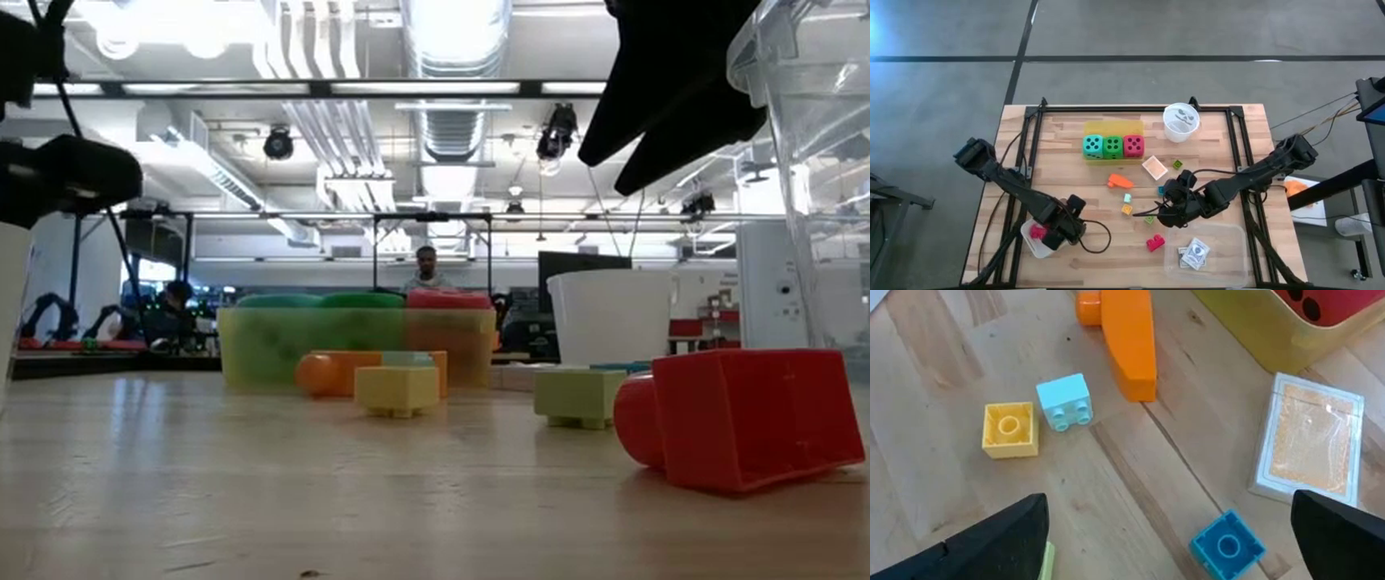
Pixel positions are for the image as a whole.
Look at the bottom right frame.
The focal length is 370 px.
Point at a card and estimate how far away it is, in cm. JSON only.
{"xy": [1311, 434], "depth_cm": 25.0}
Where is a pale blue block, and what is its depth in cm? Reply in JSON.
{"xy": [1065, 401], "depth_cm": 23.8}
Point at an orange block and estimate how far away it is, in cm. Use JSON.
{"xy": [1123, 332], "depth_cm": 26.2}
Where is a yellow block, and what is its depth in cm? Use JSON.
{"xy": [1008, 429], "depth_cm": 24.6}
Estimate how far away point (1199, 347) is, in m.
0.299
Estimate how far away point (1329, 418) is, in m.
0.256
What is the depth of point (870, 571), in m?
0.222
